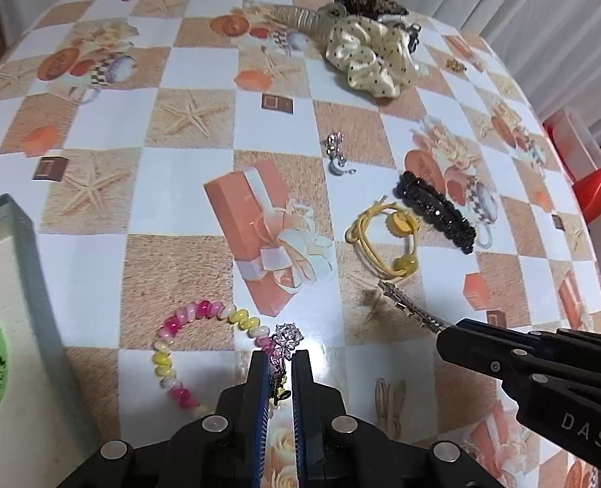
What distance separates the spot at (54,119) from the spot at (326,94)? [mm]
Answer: 229
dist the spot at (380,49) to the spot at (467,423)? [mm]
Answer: 327
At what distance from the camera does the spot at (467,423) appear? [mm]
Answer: 185
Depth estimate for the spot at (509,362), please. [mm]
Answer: 116
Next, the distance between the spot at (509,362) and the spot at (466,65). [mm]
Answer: 476
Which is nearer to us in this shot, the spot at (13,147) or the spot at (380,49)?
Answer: spot at (13,147)
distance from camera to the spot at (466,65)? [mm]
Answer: 410
